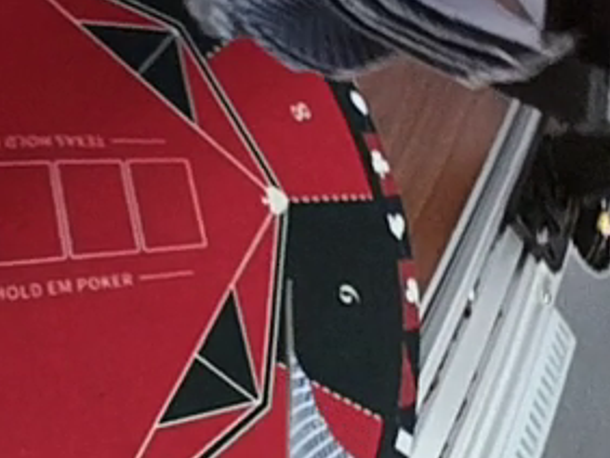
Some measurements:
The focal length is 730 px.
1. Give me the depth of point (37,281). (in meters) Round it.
0.29
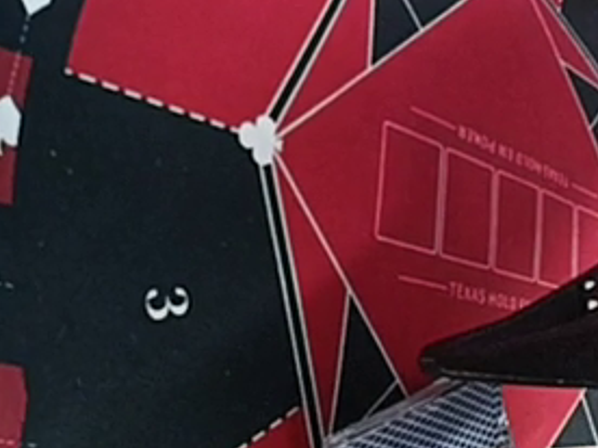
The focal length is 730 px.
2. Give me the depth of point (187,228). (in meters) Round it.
0.22
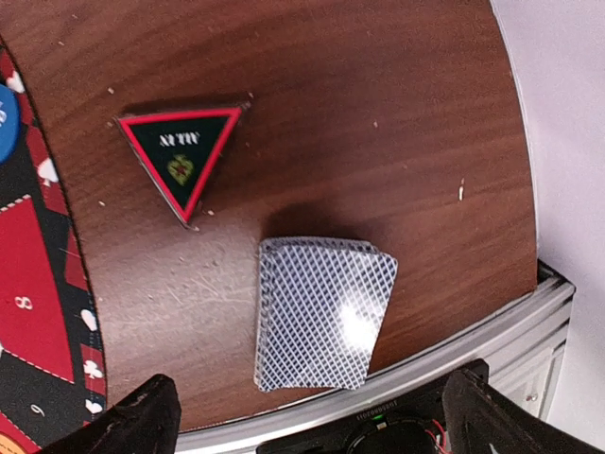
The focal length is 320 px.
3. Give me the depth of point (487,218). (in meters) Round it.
0.19
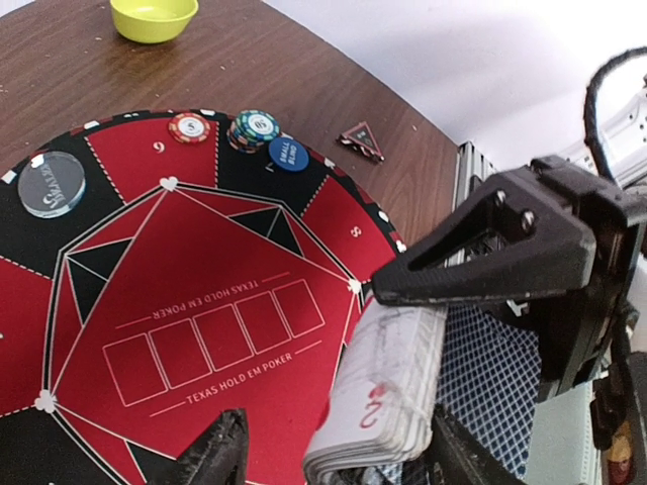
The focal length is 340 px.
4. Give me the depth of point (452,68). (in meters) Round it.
0.54
